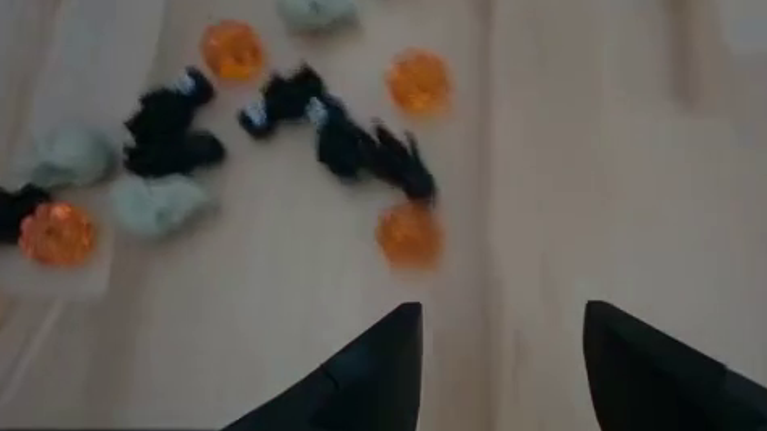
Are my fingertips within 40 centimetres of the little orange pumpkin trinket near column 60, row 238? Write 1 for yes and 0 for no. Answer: 1
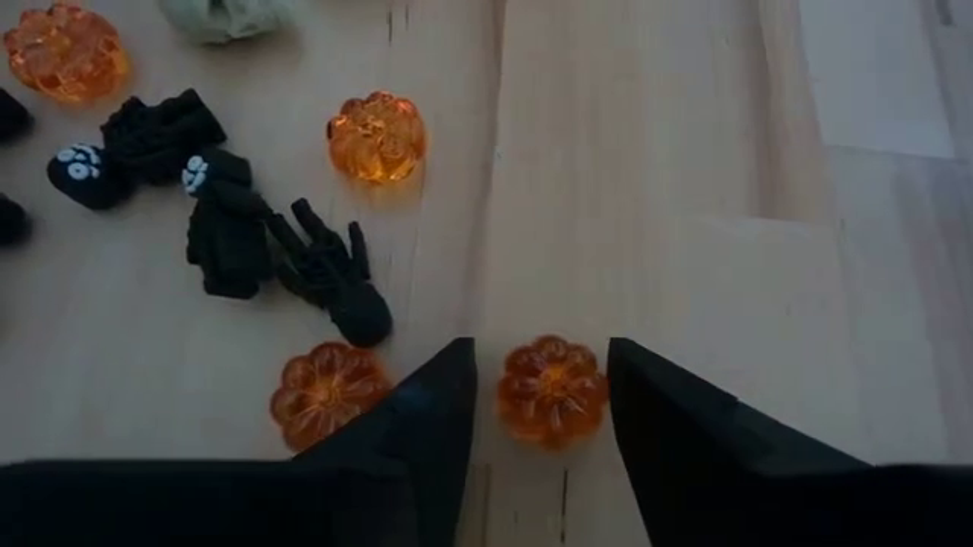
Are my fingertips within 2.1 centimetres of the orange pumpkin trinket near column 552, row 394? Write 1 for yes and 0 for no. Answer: 1
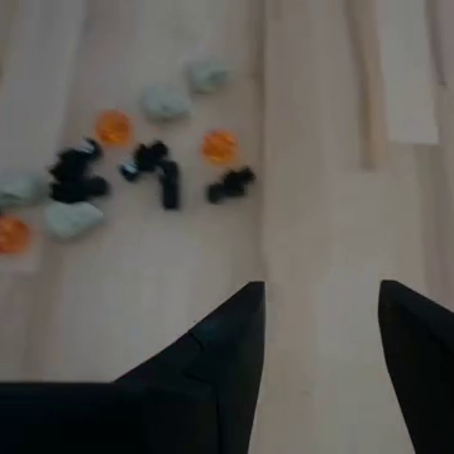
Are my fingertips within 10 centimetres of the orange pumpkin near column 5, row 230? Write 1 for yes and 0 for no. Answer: 0
